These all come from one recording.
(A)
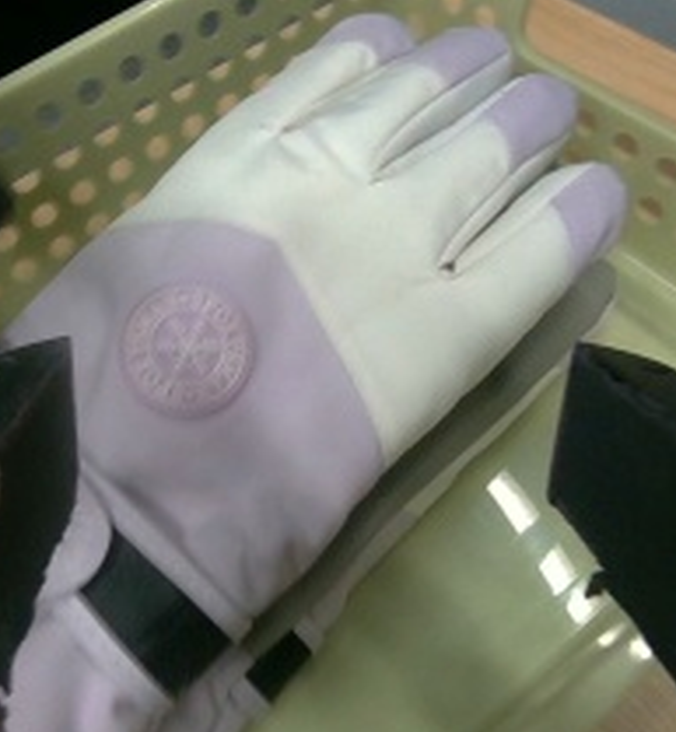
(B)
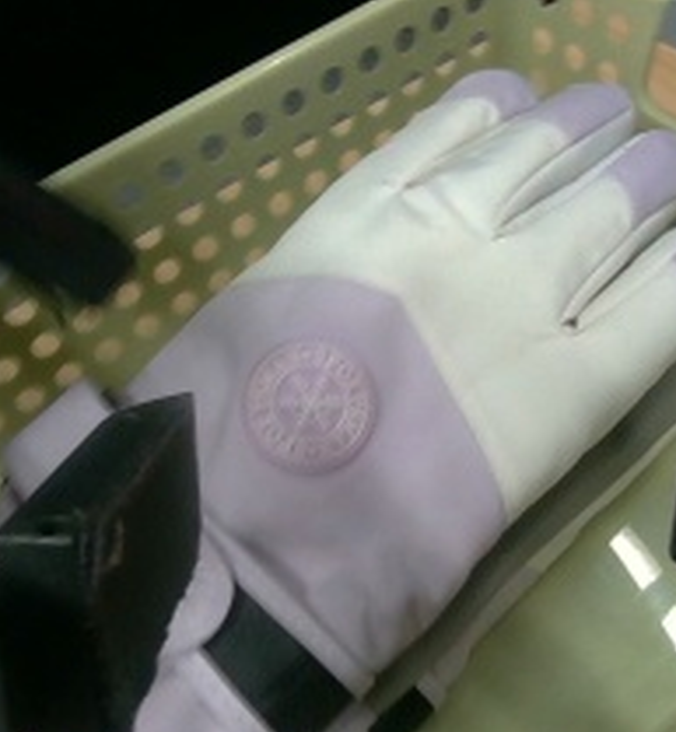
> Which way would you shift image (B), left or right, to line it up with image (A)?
Left.
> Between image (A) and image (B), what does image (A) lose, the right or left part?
Left.
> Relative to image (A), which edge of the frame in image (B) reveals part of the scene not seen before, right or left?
Left.
